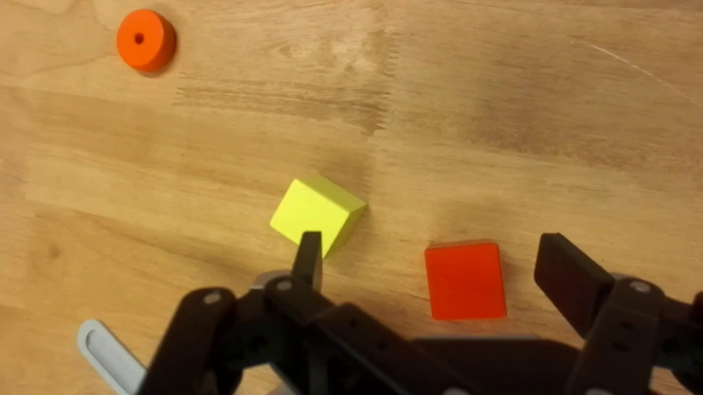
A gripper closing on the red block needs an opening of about 32 millimetres.
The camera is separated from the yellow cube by 197 millimetres.
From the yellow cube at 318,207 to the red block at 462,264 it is 73 millimetres.
